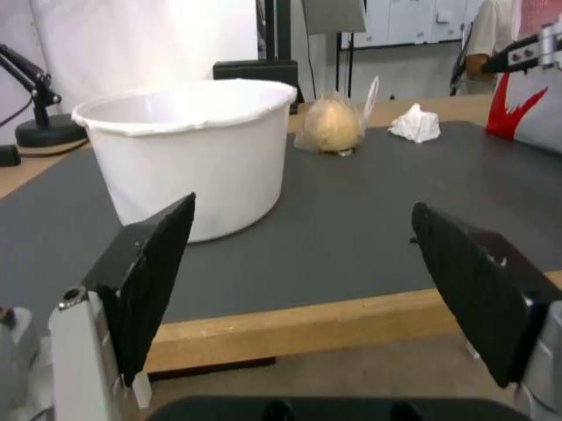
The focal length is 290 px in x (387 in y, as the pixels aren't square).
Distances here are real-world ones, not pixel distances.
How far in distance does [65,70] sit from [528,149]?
1042 mm

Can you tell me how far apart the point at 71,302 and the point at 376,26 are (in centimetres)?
341.8

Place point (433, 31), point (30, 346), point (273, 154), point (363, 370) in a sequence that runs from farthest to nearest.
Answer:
point (433, 31) → point (363, 370) → point (273, 154) → point (30, 346)

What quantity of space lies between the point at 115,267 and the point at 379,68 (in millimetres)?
3676

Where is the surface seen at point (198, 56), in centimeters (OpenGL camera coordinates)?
(-22.2, 31.8, -77.4)

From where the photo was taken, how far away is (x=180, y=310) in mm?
210

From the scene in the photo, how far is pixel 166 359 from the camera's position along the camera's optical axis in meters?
0.204

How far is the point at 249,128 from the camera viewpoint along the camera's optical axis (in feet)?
0.785

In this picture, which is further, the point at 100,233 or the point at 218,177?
the point at 100,233

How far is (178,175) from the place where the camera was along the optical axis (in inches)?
9.16

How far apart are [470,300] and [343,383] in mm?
1172

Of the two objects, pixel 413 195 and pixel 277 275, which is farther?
pixel 413 195

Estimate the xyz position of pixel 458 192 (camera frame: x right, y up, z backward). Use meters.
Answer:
(0.210, 0.018, -0.335)

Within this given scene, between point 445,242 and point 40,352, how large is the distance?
0.128 m

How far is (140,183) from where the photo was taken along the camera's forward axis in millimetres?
240

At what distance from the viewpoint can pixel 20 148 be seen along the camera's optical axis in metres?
0.556

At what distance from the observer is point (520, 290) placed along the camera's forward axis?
0.239 ft

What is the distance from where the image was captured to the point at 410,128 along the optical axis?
49.9 cm

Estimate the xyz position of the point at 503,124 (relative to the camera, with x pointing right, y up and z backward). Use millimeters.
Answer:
(383, 112, -484)

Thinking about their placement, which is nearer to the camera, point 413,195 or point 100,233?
point 100,233

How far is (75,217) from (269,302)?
24.8 centimetres

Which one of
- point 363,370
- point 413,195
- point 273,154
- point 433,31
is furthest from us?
point 433,31

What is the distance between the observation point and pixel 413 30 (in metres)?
3.049
